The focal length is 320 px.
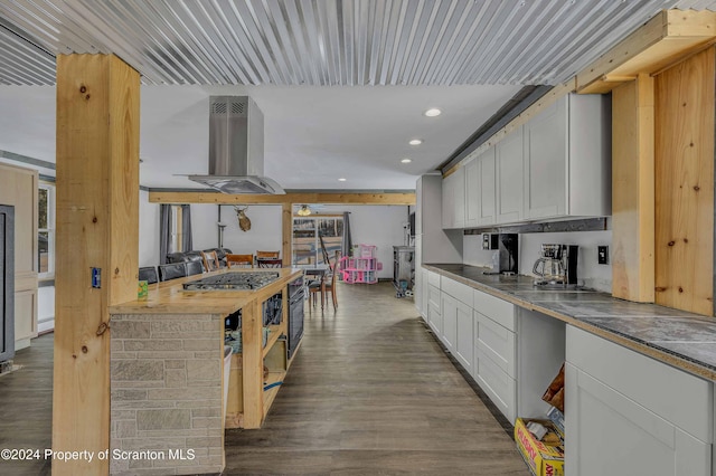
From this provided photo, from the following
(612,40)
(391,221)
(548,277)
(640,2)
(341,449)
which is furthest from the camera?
(391,221)

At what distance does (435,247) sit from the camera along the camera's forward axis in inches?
177

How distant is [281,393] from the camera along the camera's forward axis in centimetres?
249

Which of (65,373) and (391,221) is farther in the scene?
(391,221)

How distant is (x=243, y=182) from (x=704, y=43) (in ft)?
9.02

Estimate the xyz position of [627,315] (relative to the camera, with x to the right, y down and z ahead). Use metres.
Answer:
(1.20, 0.35, 1.42)

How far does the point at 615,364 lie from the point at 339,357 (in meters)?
2.46

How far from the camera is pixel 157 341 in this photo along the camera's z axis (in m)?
1.61

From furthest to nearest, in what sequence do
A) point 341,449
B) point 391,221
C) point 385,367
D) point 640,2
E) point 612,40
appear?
point 391,221
point 385,367
point 341,449
point 612,40
point 640,2

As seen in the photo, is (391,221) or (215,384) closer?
(215,384)

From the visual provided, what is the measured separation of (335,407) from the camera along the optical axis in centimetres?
230

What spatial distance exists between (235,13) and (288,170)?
10.9 ft

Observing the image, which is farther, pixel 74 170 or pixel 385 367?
pixel 385 367

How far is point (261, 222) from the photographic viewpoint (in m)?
9.57

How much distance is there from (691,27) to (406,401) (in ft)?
8.48

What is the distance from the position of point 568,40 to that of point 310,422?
2.63 meters

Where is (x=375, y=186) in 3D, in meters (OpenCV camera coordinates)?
(0.33, -0.98, 6.01)

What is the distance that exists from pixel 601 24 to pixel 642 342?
1.37 m

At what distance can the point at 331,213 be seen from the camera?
32.1 feet

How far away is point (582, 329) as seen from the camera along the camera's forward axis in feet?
4.49

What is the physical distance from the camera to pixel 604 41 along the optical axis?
156 cm

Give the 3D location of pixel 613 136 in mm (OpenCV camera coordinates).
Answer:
(1477, -585, 1839)

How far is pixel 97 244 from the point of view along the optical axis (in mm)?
1651
